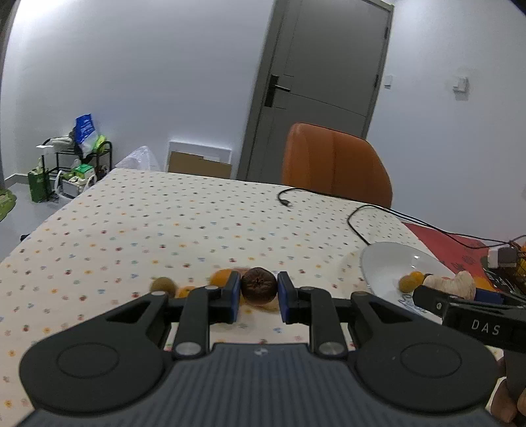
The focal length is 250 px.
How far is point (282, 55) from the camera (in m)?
1.395
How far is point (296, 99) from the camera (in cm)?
154.8
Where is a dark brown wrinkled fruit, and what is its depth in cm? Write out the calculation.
Location: (258, 282)
Endpoints: (259, 267), (259, 304)
Size in the image = 304 − 267 = 37 px
Physical size ≈ 2.2 cm
Distance from the camera = focal length × physical size ÷ size in the image = 250 × 2.2 ÷ 37 = 14.9 cm
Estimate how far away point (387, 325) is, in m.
0.066
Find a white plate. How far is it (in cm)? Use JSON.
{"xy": [386, 261], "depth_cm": 32.5}
